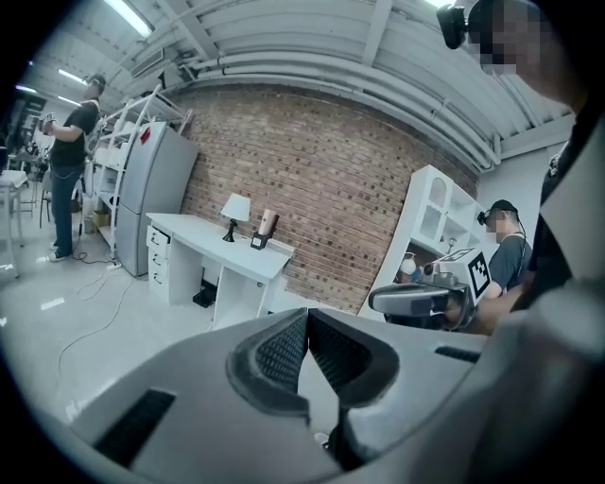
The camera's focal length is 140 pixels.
depth reading for the surface at x=398, y=226: 1171 mm
depth to the lamp at x=236, y=214: 940 mm
larger camera distance the surface at x=248, y=267 or the surface at x=388, y=310: the surface at x=248, y=267
